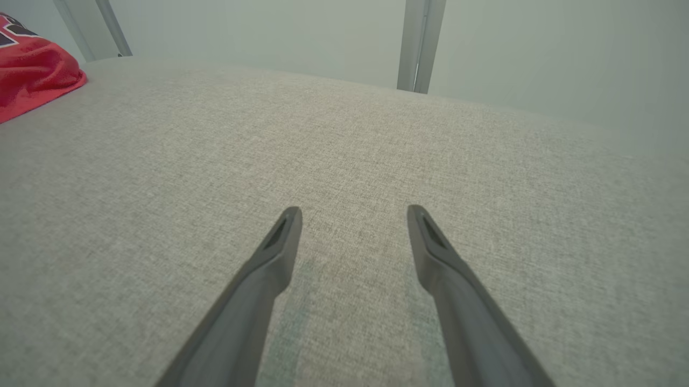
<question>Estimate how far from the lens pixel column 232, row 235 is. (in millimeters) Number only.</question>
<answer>137</answer>
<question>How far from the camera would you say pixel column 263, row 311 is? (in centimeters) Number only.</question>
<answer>7.1</answer>
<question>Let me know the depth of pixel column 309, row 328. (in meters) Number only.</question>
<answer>0.104</answer>
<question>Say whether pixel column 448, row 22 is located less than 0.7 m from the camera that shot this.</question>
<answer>yes</answer>
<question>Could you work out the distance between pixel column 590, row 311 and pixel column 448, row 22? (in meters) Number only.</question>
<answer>0.551</answer>
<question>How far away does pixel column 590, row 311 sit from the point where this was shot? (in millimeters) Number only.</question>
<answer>108</answer>
